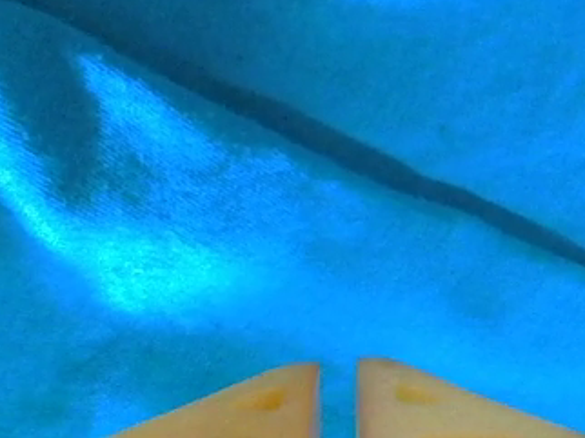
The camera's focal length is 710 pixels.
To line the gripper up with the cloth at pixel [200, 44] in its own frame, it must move 3.7 centimetres up.
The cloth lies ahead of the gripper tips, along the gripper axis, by 3.5 centimetres.
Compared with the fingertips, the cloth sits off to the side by 2.1 centimetres to the left.
